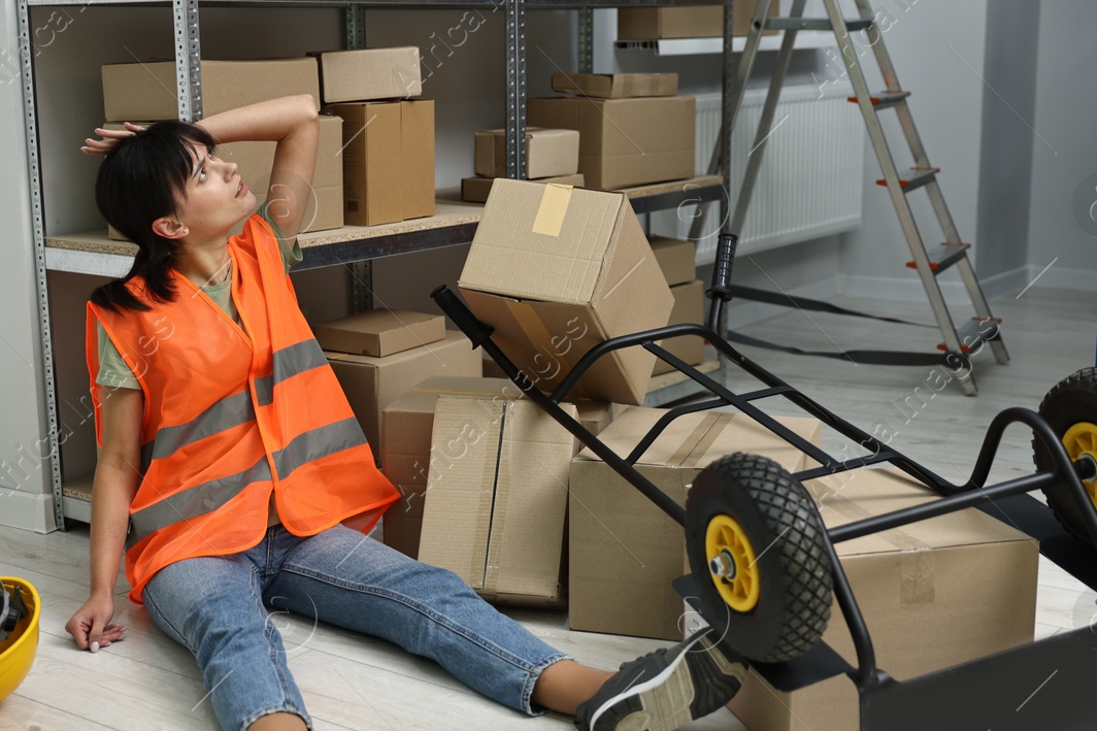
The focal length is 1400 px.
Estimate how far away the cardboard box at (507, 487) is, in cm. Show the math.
Opposite edges: (509, 400), (489, 600)
True size ≈ 32.7 cm
Apparent size = sqrt((509 - 489)^2 + (600 - 400)^2) = 201 px
Depth = focal length * true size / apparent size = 1400 * 32.7 / 201 = 227.8 cm
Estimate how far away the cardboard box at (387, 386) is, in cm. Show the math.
Opposite edges: (353, 410), (480, 351)
True size ≈ 27.3 cm
Apparent size = sqrt((480 - 353)^2 + (410 - 351)^2) = 140 px
Depth = focal length * true size / apparent size = 1400 * 27.3 / 140 = 273.0 cm
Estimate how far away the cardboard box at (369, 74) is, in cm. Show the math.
Opposite edges: (321, 78), (421, 70)
True size ≈ 19.7 cm
Apparent size = sqrt((421 - 321)^2 + (78 - 70)^2) = 100 px
Depth = focal length * true size / apparent size = 1400 * 19.7 / 100 = 275.8 cm
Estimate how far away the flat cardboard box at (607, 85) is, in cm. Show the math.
Opposite edges: (551, 85), (678, 86)
True size ≈ 31.9 cm
Apparent size = sqrt((678 - 551)^2 + (86 - 85)^2) = 127 px
Depth = focal length * true size / apparent size = 1400 * 31.9 / 127 = 351.7 cm
